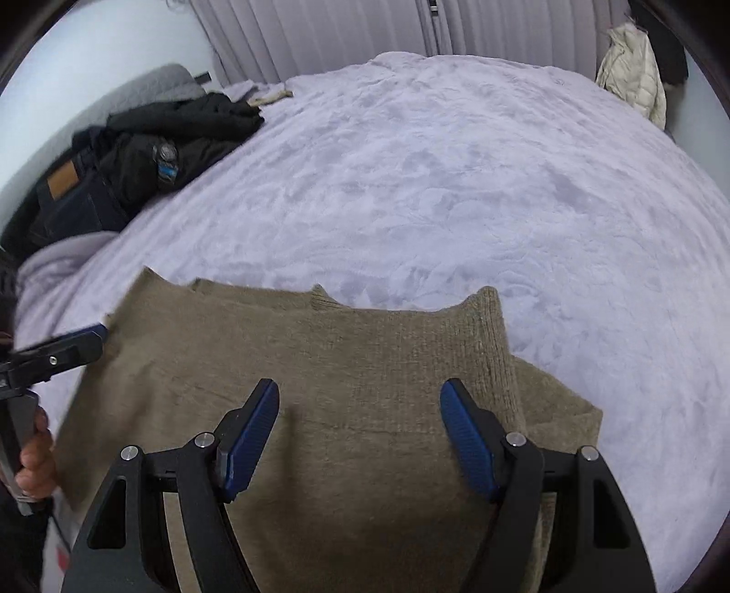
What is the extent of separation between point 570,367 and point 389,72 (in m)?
0.911

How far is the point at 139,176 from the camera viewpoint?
1.273 ft

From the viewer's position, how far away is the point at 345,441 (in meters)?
0.129

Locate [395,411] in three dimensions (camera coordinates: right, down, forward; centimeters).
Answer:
(1.9, 5.0, 13.2)

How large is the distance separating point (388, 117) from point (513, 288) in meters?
0.370

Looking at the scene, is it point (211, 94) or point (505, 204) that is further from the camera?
point (211, 94)

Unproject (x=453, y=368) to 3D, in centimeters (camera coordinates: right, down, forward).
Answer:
(4.8, 2.9, 13.4)

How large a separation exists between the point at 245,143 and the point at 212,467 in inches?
24.56

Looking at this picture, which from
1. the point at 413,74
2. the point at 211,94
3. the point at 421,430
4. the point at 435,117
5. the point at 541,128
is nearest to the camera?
the point at 421,430

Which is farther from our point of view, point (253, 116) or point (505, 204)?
point (253, 116)

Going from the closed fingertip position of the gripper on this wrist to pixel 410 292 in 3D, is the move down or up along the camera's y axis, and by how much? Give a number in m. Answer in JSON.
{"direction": "up", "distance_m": 0.049}

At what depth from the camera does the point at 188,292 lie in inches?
8.99

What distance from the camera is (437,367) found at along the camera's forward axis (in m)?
0.137

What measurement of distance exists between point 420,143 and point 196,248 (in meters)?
0.297

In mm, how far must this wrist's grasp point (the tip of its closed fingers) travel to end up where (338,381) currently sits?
24

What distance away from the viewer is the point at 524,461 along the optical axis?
6.0 centimetres

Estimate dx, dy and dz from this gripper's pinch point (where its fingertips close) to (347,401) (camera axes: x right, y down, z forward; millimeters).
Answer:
(-7, 11, 13)

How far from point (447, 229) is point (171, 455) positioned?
0.216m

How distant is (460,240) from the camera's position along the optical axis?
7.58 inches

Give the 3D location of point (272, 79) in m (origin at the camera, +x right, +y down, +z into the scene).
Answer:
(-0.568, -1.535, 1.320)

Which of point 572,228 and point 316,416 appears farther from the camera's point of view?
point 572,228

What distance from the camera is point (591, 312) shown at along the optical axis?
0.435 feet

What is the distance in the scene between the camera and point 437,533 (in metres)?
0.090

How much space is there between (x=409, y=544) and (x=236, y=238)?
29.3 cm

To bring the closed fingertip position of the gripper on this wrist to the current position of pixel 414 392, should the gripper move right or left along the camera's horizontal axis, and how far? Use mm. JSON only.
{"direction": "right", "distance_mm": 27}

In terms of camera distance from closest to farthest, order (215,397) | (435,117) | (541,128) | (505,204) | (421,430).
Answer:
1. (421,430)
2. (215,397)
3. (505,204)
4. (541,128)
5. (435,117)

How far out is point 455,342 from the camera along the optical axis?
14.1 centimetres
